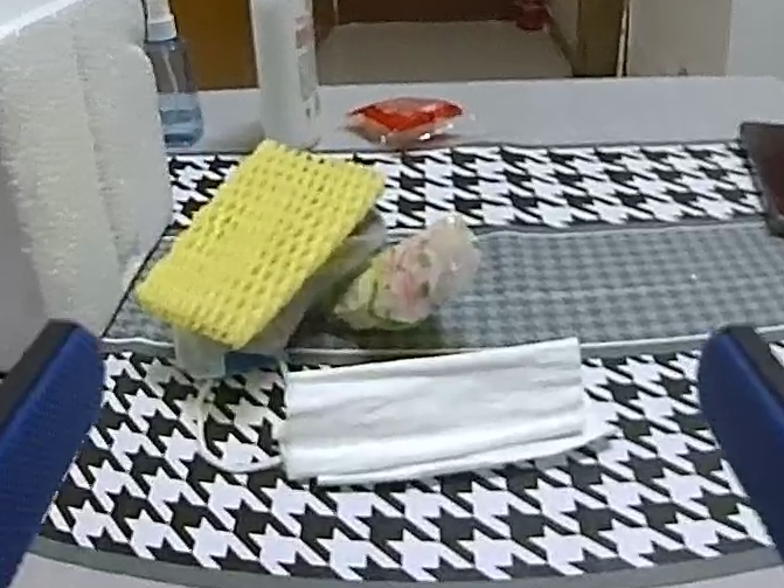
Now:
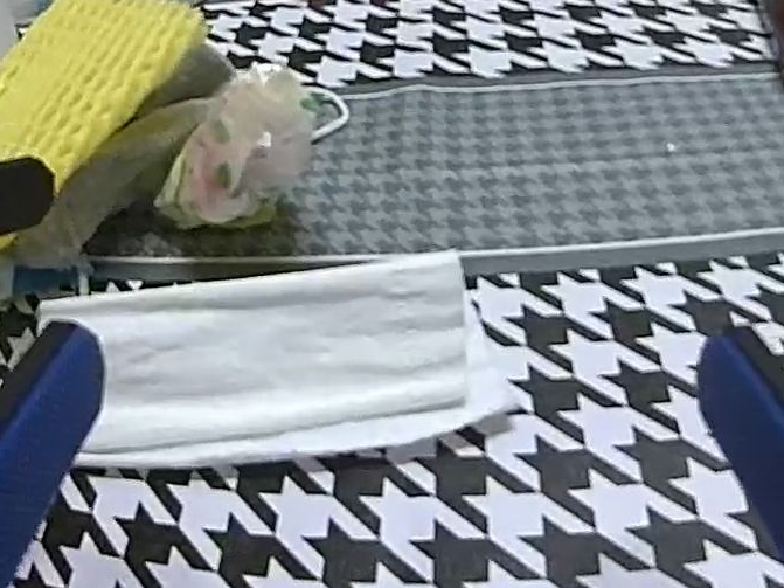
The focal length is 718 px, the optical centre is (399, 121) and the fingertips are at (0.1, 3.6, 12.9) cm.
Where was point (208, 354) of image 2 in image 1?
[417, 406]
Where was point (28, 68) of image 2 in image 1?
[247, 204]
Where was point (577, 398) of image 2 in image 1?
[649, 429]
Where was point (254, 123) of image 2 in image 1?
[446, 255]
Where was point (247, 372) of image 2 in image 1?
[444, 417]
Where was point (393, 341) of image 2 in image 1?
[540, 394]
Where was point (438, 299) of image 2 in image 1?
[568, 367]
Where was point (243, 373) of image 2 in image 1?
[441, 417]
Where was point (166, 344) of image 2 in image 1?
[388, 399]
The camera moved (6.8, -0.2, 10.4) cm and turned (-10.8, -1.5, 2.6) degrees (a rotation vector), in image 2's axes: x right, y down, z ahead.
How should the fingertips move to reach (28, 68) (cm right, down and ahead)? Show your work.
Same point in image 1: (247, 204)
Lens distortion: too large to triangulate
Depth ≈ 22.6 cm
Right of the camera ≈ -12.9 cm
Down from the camera ≈ -1.9 cm
Offset = (right, down, depth) − fingertips = (-12.9, -1.9, 22.6) − (0.1, 3.6, 12.9) = (-13.0, -5.5, 9.7) cm
Would closing now pinch that exact spot? no
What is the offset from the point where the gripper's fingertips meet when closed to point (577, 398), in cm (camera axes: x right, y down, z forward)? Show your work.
Same point in image 1: (649, 429)
Lens distortion: too large to triangulate
Depth ≈ 17.2 cm
Right of the camera ≈ 4.6 cm
Down from the camera ≈ 7.2 cm
Offset = (right, down, depth) − fingertips = (4.6, 7.2, 17.2) − (0.1, 3.6, 12.9) = (4.5, 3.6, 4.3) cm
Would closing now pinch that exact spot? no
